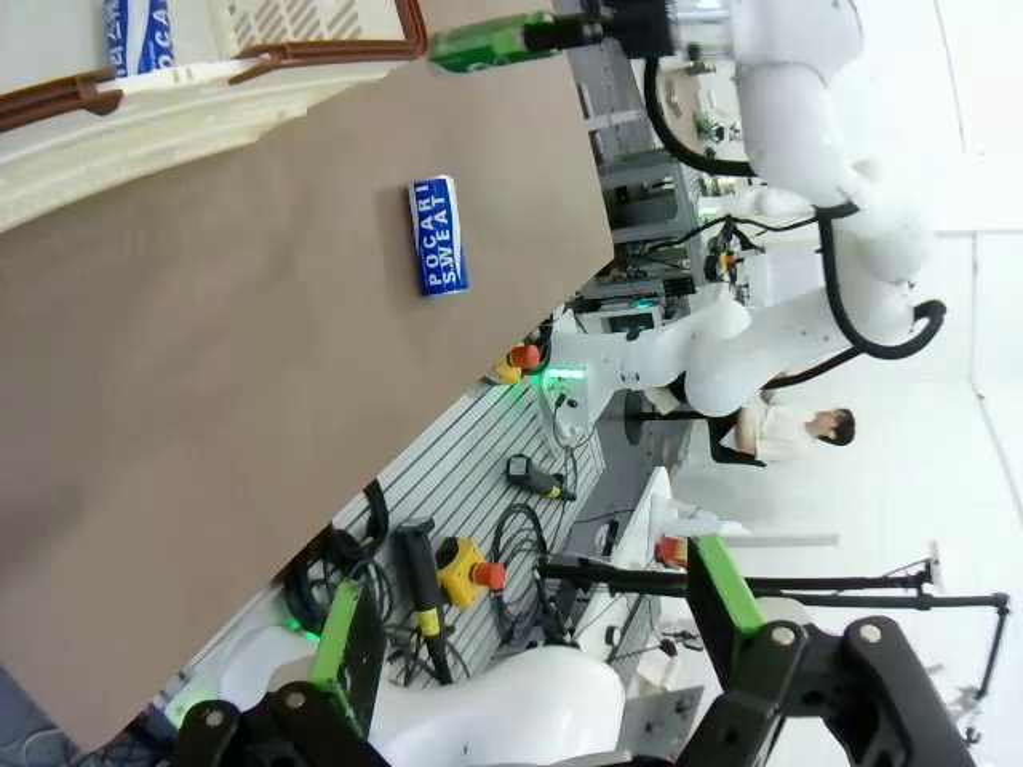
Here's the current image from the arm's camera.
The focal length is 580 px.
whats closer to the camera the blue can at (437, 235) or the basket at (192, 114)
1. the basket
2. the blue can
1
